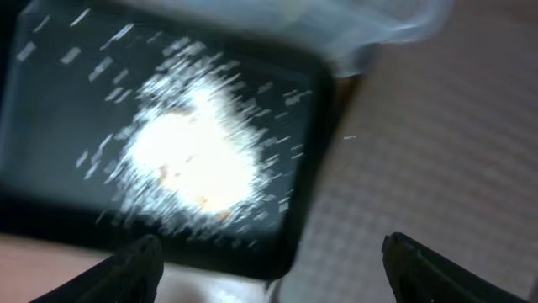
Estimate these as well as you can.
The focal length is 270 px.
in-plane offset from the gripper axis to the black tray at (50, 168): 18.5 centimeters left, 4.1 centimeters down.
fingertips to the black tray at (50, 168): 22.9 centimeters.
